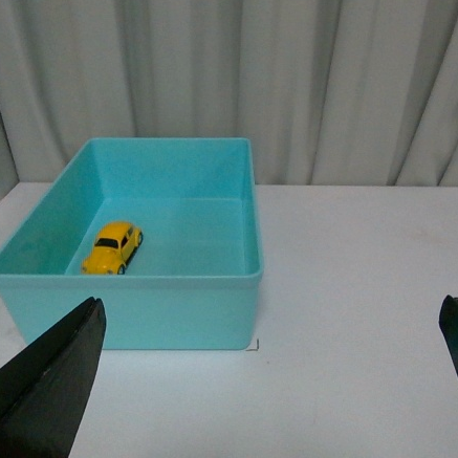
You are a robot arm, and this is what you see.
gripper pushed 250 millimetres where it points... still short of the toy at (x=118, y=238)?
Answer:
Yep.
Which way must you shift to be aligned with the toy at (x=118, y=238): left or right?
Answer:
Left.
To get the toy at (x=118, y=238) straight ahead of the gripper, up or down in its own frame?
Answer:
Down.
